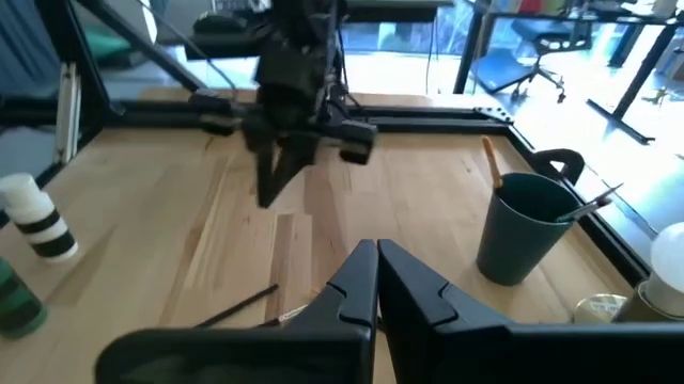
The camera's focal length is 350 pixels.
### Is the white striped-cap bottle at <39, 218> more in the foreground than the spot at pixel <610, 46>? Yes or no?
Yes.

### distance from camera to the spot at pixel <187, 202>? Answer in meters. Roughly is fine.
Approx. 0.46 meters.

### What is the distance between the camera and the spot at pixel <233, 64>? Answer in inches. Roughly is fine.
Approx. 34 inches.

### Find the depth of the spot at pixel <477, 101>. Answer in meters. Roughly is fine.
Approx. 0.73 meters.

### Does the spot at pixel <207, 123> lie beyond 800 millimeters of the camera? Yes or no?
No.

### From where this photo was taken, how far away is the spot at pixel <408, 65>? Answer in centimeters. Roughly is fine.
Approx. 352 centimeters.

